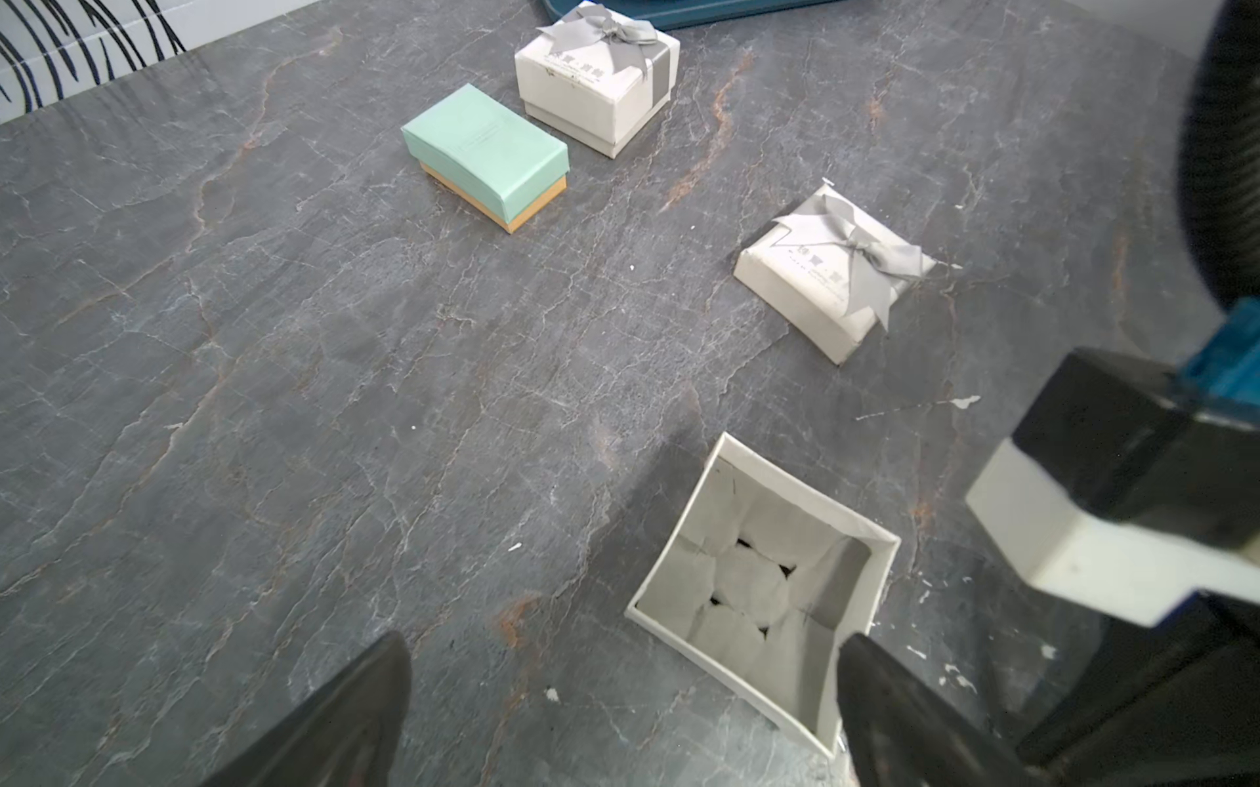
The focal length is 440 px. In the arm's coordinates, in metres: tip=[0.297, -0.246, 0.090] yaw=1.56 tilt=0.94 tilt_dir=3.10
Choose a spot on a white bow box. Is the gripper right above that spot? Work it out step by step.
White bow box: pixel (596, 74)
Where the gripper would land: (617, 640)
Error right in the picture: about -0.014 m
Error up in the picture: about 0.275 m
Picture right, in the arm's axes = (cos(yaw), sin(yaw)) = (cos(1.56), sin(1.56)) = (0.011, 1.000)
Picture up, in the arm's axes = (-sin(yaw), cos(yaw)) = (-1.000, 0.011)
Move = error right * picture right + error up * picture up = -0.014 * (0.011, 1.000) + 0.275 * (-1.000, 0.011) = (-0.275, -0.011) m
Goal = tip + move = (0.297, -0.246) + (-0.275, -0.011) = (0.022, -0.257) m
Length of the move = sqrt((-0.275)^2 + (-0.011)^2) = 0.275 m
Lined up (within 0.02 m)? 0.275 >= 0.02, so no
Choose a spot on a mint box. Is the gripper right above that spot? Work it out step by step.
Mint box: pixel (486, 153)
Where the gripper would land: (617, 640)
Error right in the picture: about -0.072 m
Error up in the picture: about 0.219 m
Picture right, in the arm's axes = (cos(yaw), sin(yaw)) = (cos(1.56), sin(1.56)) = (0.011, 1.000)
Picture up, in the arm's axes = (-sin(yaw), cos(yaw)) = (-1.000, 0.011)
Move = error right * picture right + error up * picture up = -0.072 * (0.011, 1.000) + 0.219 * (-1.000, 0.011) = (-0.220, -0.070) m
Goal = tip + move = (0.297, -0.246) + (-0.220, -0.070) = (0.077, -0.316) m
Length of the move = sqrt((-0.220)^2 + (-0.070)^2) = 0.231 m
Lined up (within 0.02 m)? 0.231 >= 0.02, so no
